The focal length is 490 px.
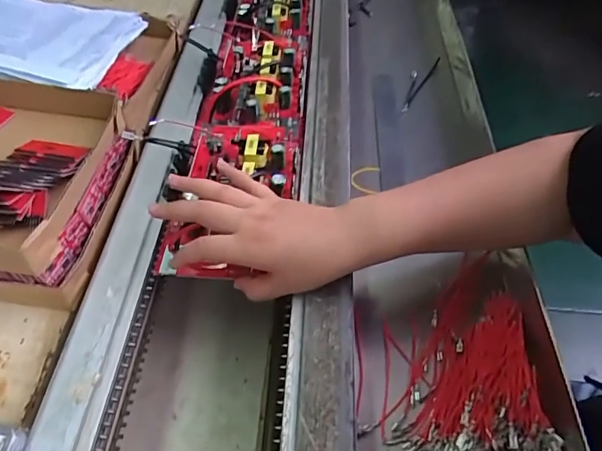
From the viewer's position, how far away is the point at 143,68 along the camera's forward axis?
644 mm

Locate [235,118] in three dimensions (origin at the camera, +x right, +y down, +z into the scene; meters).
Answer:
(-0.082, -0.131, 0.598)

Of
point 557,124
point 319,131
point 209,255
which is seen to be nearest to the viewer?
point 209,255

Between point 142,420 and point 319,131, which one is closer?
point 142,420

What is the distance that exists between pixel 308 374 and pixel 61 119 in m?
0.399

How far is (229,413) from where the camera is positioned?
18.23 inches

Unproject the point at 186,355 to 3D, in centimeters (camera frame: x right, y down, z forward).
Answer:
(-11.9, 13.6, 49.8)

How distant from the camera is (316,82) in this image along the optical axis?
0.628m

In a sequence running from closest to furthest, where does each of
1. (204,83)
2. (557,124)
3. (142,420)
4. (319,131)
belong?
(142,420)
(319,131)
(204,83)
(557,124)

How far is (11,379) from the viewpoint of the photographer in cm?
37.7

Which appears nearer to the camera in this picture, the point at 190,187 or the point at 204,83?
the point at 190,187

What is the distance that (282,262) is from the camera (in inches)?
15.66

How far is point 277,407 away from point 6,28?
589mm

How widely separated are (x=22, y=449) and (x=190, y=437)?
157mm

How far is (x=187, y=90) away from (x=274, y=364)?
388 millimetres

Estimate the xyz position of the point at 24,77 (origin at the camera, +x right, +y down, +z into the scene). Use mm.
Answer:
(-314, -168, 529)

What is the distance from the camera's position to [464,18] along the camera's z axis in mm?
2354

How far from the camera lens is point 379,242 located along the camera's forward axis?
0.409 m

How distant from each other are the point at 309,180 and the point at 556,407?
0.936 ft

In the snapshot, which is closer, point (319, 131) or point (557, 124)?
point (319, 131)

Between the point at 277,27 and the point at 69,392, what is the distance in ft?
1.871

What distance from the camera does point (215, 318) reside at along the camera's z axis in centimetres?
52.2

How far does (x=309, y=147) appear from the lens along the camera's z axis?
0.536 m
